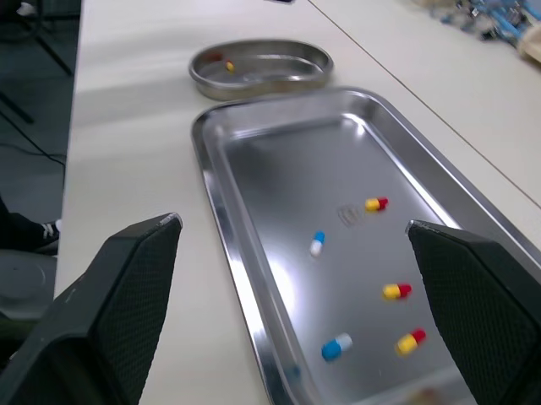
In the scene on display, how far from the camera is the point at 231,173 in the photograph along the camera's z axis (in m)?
0.301

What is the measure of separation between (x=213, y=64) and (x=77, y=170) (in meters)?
0.218

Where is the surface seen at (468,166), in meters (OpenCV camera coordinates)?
(0.194, -0.039, 0.318)

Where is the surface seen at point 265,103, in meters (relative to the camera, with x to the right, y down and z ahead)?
(-0.006, -0.105, 0.333)

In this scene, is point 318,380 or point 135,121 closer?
point 318,380

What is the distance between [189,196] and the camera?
0.283 m

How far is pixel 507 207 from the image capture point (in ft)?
0.935

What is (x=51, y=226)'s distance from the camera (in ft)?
3.474

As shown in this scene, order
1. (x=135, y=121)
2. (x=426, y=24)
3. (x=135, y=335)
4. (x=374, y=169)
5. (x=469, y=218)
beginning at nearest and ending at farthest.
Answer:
(x=135, y=335) → (x=469, y=218) → (x=374, y=169) → (x=135, y=121) → (x=426, y=24)

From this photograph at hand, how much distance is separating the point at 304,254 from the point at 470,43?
0.488m

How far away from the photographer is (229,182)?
291mm

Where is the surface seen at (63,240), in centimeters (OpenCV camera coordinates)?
(-16.1, 2.7, 25.3)

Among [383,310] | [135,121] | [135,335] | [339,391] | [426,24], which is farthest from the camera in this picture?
[426,24]

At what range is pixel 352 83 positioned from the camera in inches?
16.30

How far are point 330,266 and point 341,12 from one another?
20.49 inches

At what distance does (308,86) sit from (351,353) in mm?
291

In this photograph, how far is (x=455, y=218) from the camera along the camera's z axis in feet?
0.882

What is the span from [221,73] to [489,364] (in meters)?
0.417

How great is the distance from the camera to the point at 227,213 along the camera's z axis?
0.243m

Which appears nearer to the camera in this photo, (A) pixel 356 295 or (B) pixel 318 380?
(B) pixel 318 380

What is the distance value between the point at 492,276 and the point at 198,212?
9.12 inches

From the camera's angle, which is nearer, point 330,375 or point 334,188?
point 330,375

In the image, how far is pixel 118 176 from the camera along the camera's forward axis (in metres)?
0.298
